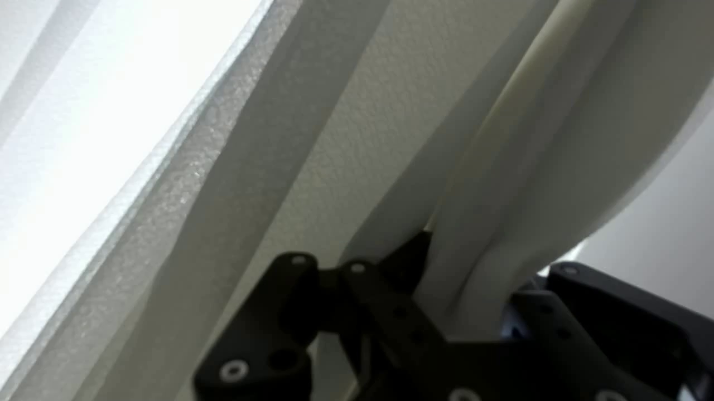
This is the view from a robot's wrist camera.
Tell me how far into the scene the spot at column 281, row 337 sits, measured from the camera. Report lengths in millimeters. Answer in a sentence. The distance from the camera to the spot at column 281, row 337 is 92 millimeters.
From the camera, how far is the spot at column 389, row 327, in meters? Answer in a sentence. The camera sees the spot at column 389, row 327 at a depth of 0.091 meters.
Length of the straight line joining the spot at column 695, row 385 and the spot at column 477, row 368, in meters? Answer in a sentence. The real-world distance between the spot at column 695, row 385 and the spot at column 477, row 368 is approximately 0.052 meters.
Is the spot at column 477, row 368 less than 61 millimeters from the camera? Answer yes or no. no
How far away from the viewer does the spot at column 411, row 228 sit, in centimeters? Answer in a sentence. The spot at column 411, row 228 is at a depth of 15.9 centimeters.
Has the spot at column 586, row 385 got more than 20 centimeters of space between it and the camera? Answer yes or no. no
